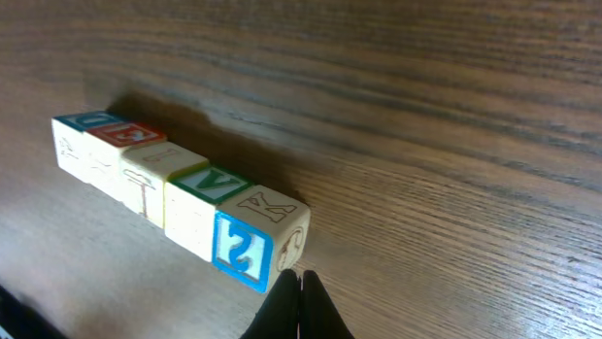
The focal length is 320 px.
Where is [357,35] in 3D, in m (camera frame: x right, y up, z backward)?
(0.020, 0.048, -0.113)

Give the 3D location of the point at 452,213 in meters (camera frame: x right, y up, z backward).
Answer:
(0.055, -0.016, -0.113)

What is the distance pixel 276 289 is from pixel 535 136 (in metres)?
0.089

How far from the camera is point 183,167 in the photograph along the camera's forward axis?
5.89 inches

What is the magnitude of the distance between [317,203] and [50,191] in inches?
10.24

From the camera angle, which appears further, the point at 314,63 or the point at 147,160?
the point at 147,160

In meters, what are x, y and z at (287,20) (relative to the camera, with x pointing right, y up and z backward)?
(-0.005, 0.059, -0.124)

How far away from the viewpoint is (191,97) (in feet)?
0.522

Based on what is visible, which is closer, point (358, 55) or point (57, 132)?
point (358, 55)

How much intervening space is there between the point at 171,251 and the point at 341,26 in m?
0.172

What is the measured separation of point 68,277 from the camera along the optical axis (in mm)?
305

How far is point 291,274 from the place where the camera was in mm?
88

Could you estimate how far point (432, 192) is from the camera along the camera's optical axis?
0.376 ft

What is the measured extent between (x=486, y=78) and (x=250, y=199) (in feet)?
0.323

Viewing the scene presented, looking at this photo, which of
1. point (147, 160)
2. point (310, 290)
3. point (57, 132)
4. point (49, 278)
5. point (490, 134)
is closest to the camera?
point (310, 290)

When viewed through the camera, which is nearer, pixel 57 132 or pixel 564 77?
pixel 564 77

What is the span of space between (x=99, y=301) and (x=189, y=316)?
0.424ft

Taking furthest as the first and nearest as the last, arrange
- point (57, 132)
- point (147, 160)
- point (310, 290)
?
point (57, 132) > point (147, 160) > point (310, 290)

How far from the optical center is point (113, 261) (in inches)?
9.84

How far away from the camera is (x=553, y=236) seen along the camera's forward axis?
100 millimetres

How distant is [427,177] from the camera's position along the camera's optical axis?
114mm

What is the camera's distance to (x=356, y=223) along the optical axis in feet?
0.437

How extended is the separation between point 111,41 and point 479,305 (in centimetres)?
22.4
